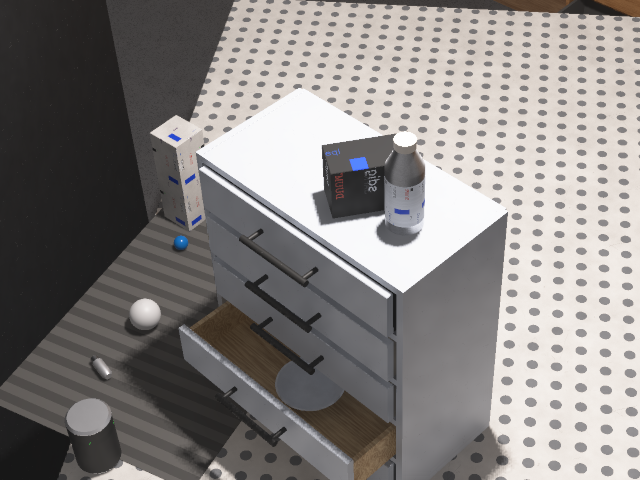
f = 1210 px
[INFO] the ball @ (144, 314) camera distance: 7.1 ft.
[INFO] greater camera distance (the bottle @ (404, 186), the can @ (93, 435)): The can.
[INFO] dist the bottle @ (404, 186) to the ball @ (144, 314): 2.4 ft.
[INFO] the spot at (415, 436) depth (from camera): 6.0 ft.
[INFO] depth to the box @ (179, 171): 7.4 ft.
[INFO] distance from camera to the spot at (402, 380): 5.6 ft.
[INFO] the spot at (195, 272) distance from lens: 7.5 ft.
